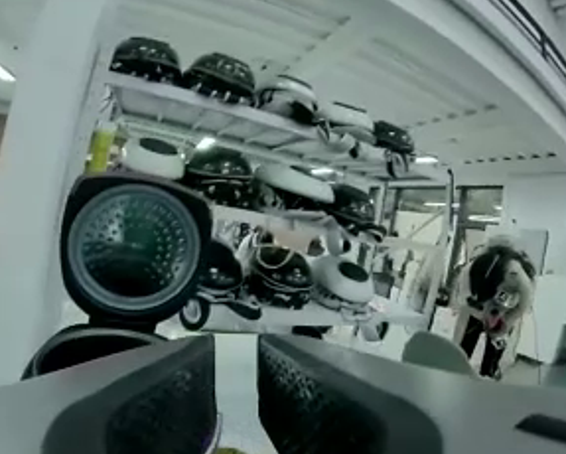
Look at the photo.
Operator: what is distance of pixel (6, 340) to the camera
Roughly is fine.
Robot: Measured from the camera, pixel (6, 340) is 30 in away.
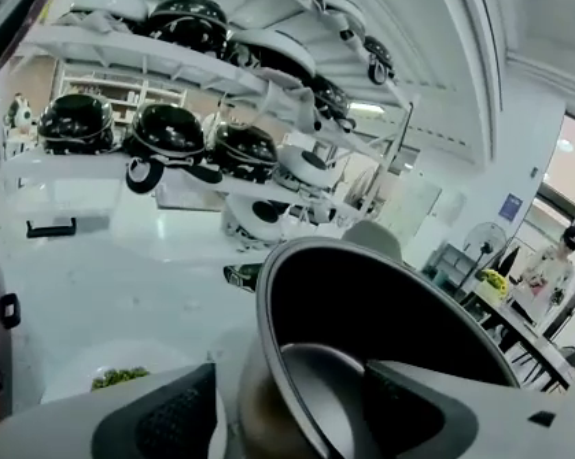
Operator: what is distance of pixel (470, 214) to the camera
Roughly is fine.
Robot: Measured from the camera, pixel (470, 214) is 130 in away.
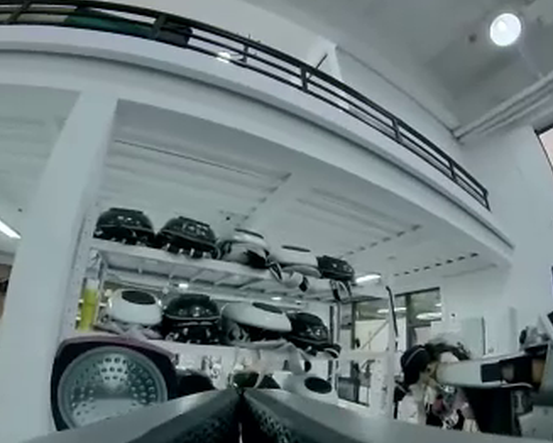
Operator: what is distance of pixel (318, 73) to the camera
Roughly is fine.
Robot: Measured from the camera, pixel (318, 73) is 101 in away.
